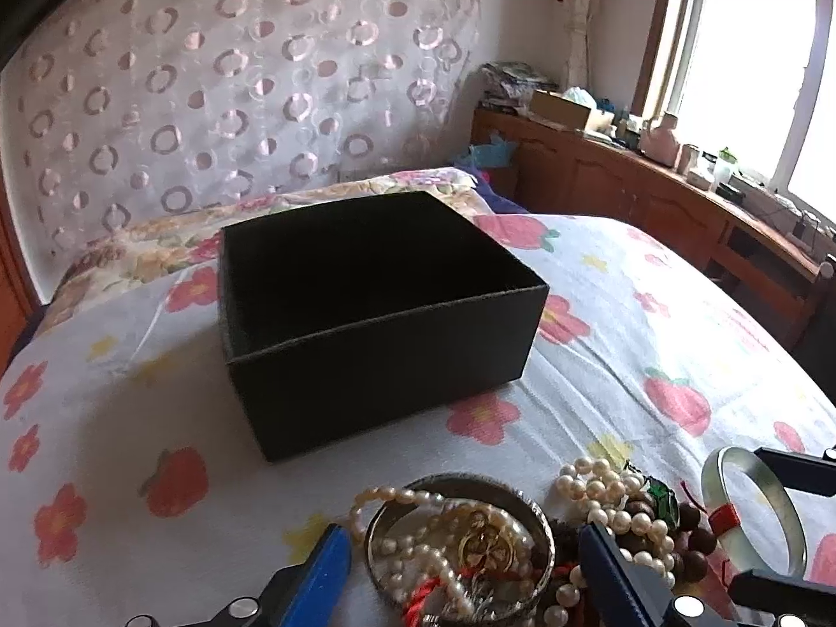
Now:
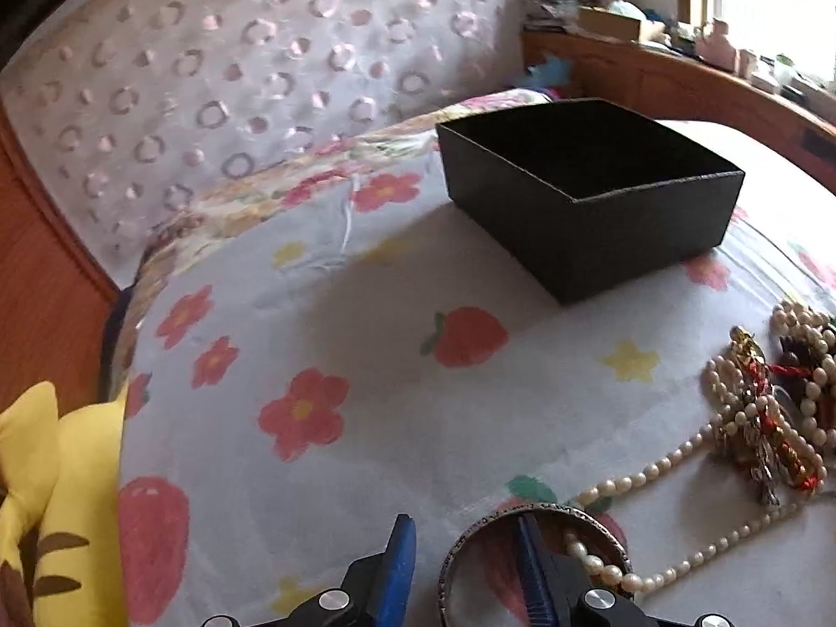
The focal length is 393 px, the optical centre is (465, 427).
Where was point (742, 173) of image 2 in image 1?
[542, 288]
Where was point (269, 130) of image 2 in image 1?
[212, 168]
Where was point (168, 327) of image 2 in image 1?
[12, 395]
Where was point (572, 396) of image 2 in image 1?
[240, 572]
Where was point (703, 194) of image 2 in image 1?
[459, 324]
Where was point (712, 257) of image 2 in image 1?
[501, 396]
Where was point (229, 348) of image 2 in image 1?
[35, 438]
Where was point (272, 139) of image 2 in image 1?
[212, 178]
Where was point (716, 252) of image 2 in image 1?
[512, 387]
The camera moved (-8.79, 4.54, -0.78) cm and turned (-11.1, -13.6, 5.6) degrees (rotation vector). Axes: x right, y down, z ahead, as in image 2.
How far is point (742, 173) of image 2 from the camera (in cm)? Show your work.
Match in image 1: (542, 288)
Lens distortion: too large to triangulate
Depth ≈ 13.3 cm
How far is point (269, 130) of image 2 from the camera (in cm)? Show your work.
Match in image 1: (212, 168)
Lens distortion: too large to triangulate
Depth ≈ 124.4 cm
